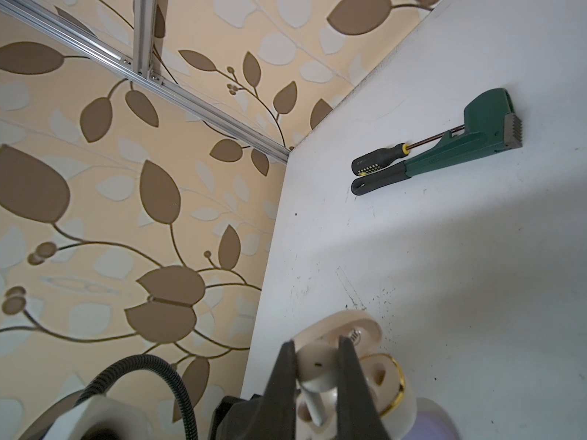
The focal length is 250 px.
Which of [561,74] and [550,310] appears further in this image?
[561,74]

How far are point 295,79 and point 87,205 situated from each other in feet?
1.677

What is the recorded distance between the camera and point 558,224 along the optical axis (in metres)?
0.170

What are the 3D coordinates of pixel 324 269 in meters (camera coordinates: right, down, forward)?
(0.054, 0.077, 0.413)

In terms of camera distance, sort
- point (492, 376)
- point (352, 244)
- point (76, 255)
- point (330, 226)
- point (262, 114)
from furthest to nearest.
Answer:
point (262, 114)
point (76, 255)
point (330, 226)
point (352, 244)
point (492, 376)

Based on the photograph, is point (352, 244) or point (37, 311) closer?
point (352, 244)

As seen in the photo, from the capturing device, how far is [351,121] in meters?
0.499

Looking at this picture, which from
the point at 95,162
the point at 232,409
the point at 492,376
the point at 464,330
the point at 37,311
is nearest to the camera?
the point at 232,409

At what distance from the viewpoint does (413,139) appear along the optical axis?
1.076ft

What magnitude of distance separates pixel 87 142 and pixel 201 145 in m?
0.235

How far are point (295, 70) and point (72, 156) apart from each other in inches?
19.73

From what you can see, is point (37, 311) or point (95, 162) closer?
point (37, 311)

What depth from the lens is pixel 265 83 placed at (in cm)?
60.5

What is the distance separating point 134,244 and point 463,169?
0.619 metres

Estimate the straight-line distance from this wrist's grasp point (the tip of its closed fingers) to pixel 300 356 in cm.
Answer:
1.3

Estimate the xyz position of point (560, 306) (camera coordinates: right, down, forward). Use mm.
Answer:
(185, 56, 157)

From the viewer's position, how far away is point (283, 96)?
62.7 cm

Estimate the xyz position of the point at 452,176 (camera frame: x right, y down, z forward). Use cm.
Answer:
(17.7, -4.5, 25.9)

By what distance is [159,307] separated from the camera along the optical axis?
22.09 inches

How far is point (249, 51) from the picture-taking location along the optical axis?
545 mm

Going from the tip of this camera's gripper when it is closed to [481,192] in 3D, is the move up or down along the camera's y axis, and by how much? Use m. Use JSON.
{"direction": "up", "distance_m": 0.074}

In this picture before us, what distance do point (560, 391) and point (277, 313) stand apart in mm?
414

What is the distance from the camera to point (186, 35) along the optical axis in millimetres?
549

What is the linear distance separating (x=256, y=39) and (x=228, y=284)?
1.742 feet

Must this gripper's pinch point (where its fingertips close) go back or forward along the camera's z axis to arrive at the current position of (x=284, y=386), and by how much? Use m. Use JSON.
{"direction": "back", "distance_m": 0.023}

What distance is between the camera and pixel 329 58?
0.517m

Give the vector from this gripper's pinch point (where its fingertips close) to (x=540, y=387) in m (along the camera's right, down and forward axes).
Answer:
(0.158, 0.057, 0.059)
